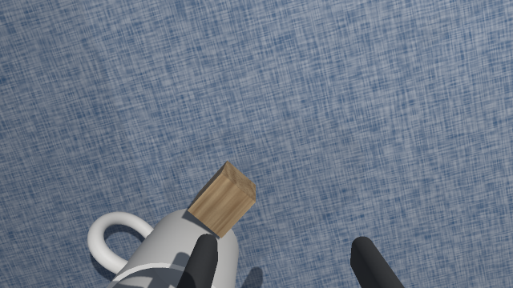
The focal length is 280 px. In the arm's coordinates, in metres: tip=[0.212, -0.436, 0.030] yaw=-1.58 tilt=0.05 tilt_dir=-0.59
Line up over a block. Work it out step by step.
Block: pixel (224, 199)
Going straight down, the gripper lands at: (270, 178)
Gap right in the image ~ -0.037 m
Gap up in the image ~ -0.004 m
Image right, in the arm's axes = (cos(yaw), sin(yaw)) = (cos(-1.58), sin(-1.58)) = (-0.009, -1.000)
Image up, in the arm's axes = (-sin(yaw), cos(yaw)) = (1.000, -0.009)
Move = gap right * image right + gap up * image up = -0.037 * (-0.009, -1.000) + (-0.004) * (1.000, -0.009) = (-0.004, 0.037) m
New position = tip + move = (0.212, -0.436) + (-0.004, 0.037) = (0.208, -0.399) m
Distance to move = sqrt((-0.004)**2 + 0.037**2) = 0.037 m
Already lined up (within 0.02 m)? 0.037 >= 0.02, so no
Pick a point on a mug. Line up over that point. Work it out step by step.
Mug: pixel (161, 250)
Going straight down, the gripper lands at: (270, 178)
Gap right in the image ~ -0.075 m
Gap up in the image ~ -0.029 m
Image right, in the arm's axes = (cos(yaw), sin(yaw)) = (cos(-1.58), sin(-1.58)) = (-0.009, -1.000)
Image up, in the arm's axes = (-sin(yaw), cos(yaw)) = (1.000, -0.009)
Move = gap right * image right + gap up * image up = -0.075 * (-0.009, -1.000) + (-0.029) * (1.000, -0.009) = (-0.028, 0.075) m
New position = tip + move = (0.212, -0.436) + (-0.028, 0.075) = (0.184, -0.361) m
Distance to move = sqrt((-0.028)**2 + 0.075**2) = 0.080 m
Already lined up (within 0.02 m)? 0.080 >= 0.02, so no
